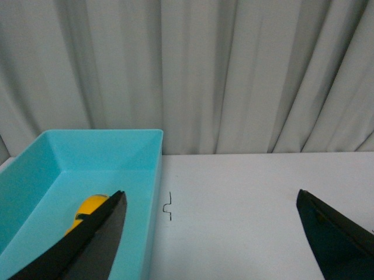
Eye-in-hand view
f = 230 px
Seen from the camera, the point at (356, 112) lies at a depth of 510 millimetres.
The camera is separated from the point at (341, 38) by 430 millimetres.
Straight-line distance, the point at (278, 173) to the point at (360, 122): 230 millimetres.
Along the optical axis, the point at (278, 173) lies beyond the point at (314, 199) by 424 millimetres.
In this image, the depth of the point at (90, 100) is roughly 471 millimetres.
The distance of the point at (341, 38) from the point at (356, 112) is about 174 millimetres.
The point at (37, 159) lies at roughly 433 millimetres from the camera.
